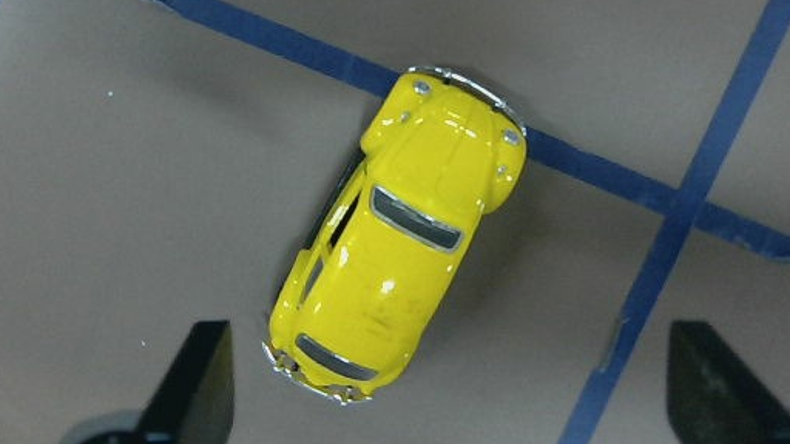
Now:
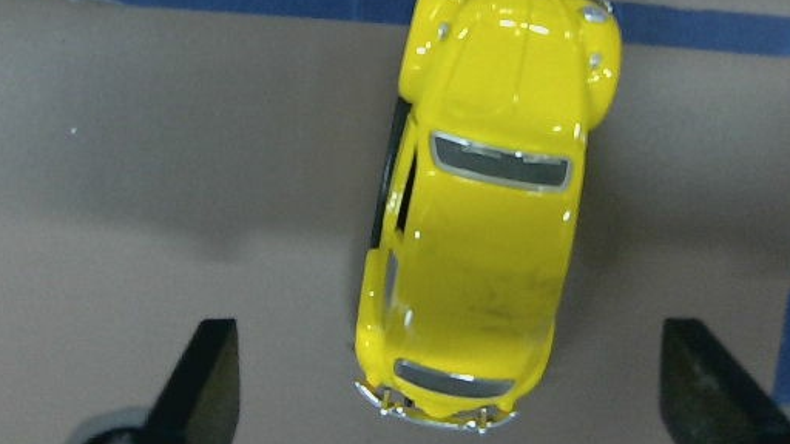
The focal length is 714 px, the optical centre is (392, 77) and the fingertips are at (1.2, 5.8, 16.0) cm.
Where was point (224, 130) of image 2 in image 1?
[222, 128]
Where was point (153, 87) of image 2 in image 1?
[181, 81]
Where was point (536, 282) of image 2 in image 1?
[414, 309]
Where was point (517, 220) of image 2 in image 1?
[414, 263]
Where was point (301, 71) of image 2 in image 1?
[292, 105]
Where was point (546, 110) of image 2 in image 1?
[458, 192]
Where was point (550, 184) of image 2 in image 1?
[443, 245]
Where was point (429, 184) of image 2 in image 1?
[362, 220]
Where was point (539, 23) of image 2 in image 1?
[472, 130]
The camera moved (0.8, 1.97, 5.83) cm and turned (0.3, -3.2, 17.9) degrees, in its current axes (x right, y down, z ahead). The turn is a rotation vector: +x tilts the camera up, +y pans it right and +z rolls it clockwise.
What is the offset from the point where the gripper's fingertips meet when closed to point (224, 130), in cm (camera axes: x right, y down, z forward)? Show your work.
In image 1: (222, 128)
Lens distortion: small
Corrected for the turn = (222, 128) rotated by (-0.3, 3.2, -17.9) degrees = (287, 174)
Parallax in x = 287 - 224 = 63 px
Pixels from centre = 287 - 392 = -105 px
Depth = (focal length × move right - pixels from centre × move ahead) / parallax = (714 × 0.8 - (-105) × 5.83) / 63 = (571.2 - (-612.15)) / 63 = 1183.35 / 63 = 18.8 cm
Right of the camera = (x - centre x) × depth / focal length = (224 - 392) × 18.8 / 714 = -4.4 cm
Down from the camera = (y - centre y) × depth / focal length = (130 - 77) × 18.8 / 714 = 1.4 cm
From the fingertips = (right, down, depth) - fingertips = (-4.4, 1.4, 18.8) - (1.2, 5.8, 16.0) = (-5.6, -4.4, 2.8) cm
Between the fingers? no
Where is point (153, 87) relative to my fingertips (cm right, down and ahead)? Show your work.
In image 1: (181, 81)
Lens distortion: small
Corrected for the turn = (181, 81) rotated by (-0.3, 3.2, -17.9) degrees = (235, 142)
Parallax in x = 235 - 153 = 82 px
Pixels from centre = 235 - 392 = -157 px
Depth = (focal length × move right - pixels from centre × move ahead) / parallax = (714 × 0.8 - (-157) × 5.83) / 82 = (571.2 - (-915.31)) / 82 = 1486.51 / 82 = 18.1 cm
Right of the camera = (x - centre x) × depth / focal length = (153 - 392) × 18.1 / 714 = -6.1 cm
Down from the camera = (y - centre y) × depth / focal length = (87 - 77) × 18.1 / 714 = 0.3 cm
From the fingertips = (right, down, depth) - fingertips = (-6.1, 0.3, 18.1) - (1.2, 5.8, 16.0) = (-7.3, -5.5, 2.1) cm
Between the fingers? no
